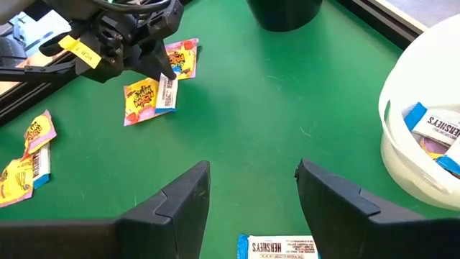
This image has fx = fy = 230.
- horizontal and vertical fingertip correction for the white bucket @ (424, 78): Right by 16.8 cm, up by 2.5 cm
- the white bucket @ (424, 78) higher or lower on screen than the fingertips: Higher
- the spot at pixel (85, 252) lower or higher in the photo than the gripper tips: Lower
